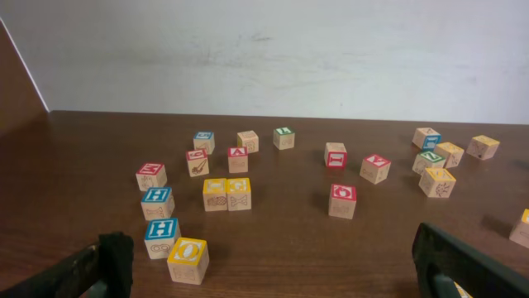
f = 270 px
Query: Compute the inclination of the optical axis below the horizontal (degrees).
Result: around 29°
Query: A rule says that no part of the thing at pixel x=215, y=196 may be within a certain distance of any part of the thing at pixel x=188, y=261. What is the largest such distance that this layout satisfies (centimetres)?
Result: around 8cm
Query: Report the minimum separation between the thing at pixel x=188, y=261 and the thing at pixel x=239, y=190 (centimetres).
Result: around 8cm
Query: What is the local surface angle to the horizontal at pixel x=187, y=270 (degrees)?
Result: around 90°
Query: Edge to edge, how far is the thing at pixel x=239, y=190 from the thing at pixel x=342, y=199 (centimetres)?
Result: around 10cm
